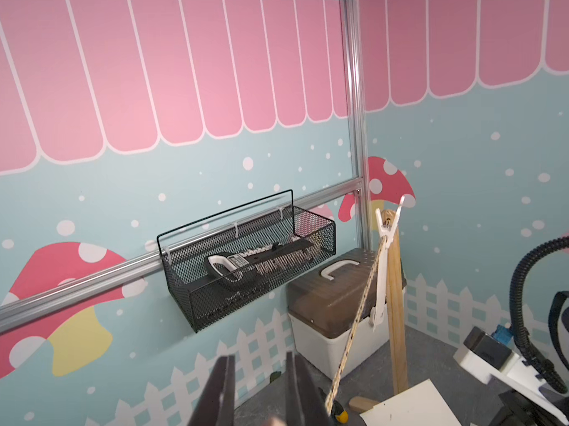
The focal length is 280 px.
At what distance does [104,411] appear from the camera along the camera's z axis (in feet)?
1.754

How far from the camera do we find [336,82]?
0.862 m

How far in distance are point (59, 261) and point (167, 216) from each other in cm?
20.9

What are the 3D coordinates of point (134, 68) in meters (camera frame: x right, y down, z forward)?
(-0.296, -0.266, 0.525)

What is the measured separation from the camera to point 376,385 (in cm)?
72.2

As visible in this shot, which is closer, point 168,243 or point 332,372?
point 168,243

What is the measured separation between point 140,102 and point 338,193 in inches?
23.60

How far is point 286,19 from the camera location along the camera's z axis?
73.4 centimetres

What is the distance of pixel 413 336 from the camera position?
869mm

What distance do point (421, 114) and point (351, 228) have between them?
0.379 m

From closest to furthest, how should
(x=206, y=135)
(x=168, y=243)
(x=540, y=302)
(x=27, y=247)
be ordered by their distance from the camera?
(x=27, y=247) < (x=168, y=243) < (x=206, y=135) < (x=540, y=302)

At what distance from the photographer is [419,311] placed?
36.53 inches

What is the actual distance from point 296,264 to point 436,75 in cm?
54.9

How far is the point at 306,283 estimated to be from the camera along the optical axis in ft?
2.558

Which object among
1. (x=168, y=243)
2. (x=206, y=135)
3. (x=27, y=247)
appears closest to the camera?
(x=27, y=247)

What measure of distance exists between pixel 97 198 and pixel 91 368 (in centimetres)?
31.7

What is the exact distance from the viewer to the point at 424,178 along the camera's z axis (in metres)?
0.804

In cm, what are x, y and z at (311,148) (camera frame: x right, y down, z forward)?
(7.7, -17.7, 83.6)

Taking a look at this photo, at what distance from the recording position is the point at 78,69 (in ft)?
1.529

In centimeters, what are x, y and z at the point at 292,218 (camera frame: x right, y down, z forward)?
(2.0, 1.3, 75.8)

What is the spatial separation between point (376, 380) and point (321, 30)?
0.896 metres

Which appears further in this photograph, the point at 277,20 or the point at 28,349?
the point at 277,20

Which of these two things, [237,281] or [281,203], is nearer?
[237,281]
